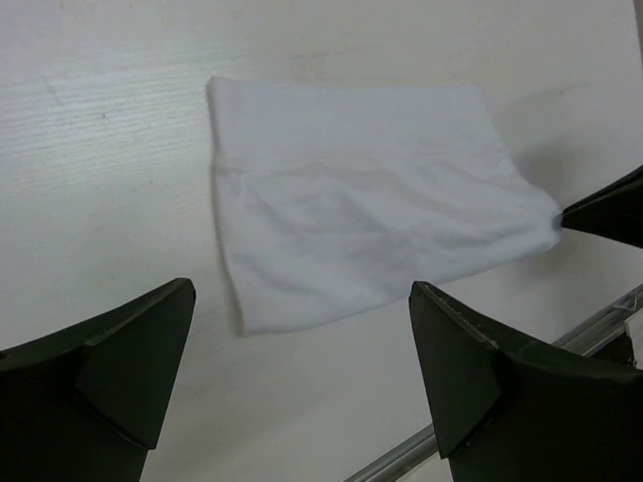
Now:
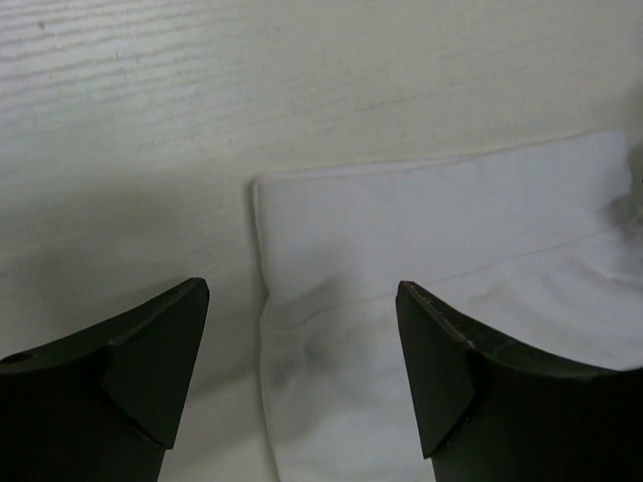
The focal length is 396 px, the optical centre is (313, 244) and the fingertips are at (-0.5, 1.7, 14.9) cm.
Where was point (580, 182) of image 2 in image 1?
[451, 114]
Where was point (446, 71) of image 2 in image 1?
[346, 42]
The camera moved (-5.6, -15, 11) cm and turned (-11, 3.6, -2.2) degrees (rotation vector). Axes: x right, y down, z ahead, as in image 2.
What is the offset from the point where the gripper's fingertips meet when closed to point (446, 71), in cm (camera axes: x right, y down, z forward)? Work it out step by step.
Match in image 1: (346, 42)
Lens distortion: small
With the camera's turn undone = (346, 42) rotated by (11, -3.6, 2.2) degrees = (334, -63)
Parallax in y = -63 − 71 = -134 px
Pixels from centre = -63 − 244 = -307 px
Depth = (focal length × move down − pixels from centre × move ahead) / parallax = (396 × (-15) − (-307) × 11) / (-134) = (-5940 − (-3377)) / (-134) = -2563 / (-134) = 19.1 cm
Right of the camera = (x − centre x) × depth / focal length = (446 − 313) × 19.1 / 396 = 6.4 cm
Down from the camera = (y − centre y) × depth / focal length = (71 − 244) × 19.1 / 396 = -8.3 cm
Offset = (right, down, depth) − fingertips = (6.4, -8.3, 19.1) − (-0.5, 1.7, 14.9) = (6.9, -10.0, 4.2) cm
Would the fingertips close on that exact spot? no
